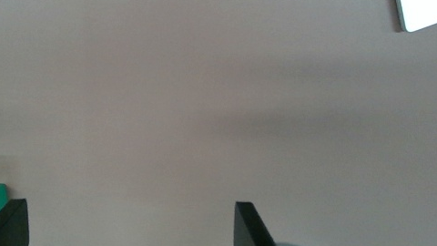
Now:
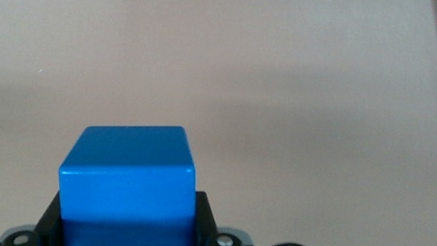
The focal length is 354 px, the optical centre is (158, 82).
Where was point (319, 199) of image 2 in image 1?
[271, 97]
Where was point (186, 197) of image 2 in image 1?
moved
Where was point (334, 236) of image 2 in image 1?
[287, 132]
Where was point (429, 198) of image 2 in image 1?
[371, 92]
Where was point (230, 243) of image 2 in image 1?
on the gripper
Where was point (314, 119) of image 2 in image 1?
[262, 22]
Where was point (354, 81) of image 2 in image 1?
out of view
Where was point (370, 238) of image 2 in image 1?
[320, 132]
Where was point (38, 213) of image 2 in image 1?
[18, 124]
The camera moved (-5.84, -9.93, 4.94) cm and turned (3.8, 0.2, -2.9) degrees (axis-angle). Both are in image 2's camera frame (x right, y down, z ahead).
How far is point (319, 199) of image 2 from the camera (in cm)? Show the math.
In image 1: (271, 97)
Lens distortion: small
Without the rotation = (271, 97) rotated by (-3.8, -0.2, 2.9) degrees = (269, 126)
Parallax in y = 126 - 199 = -73 px
Pixels from centre = 126 - 82 = 44 px
Depth = (focal length * move down - pixels from centre * move ahead) / parallax = (354 * (-9.93) - 44 * 4.94) / (-73) = (-3515.22 - 217.36) / (-73) = -3732.58 / (-73) = 51.1 cm
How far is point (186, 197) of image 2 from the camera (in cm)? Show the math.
In image 1: it moved, so can't triangulate
Depth: about 12.5 cm
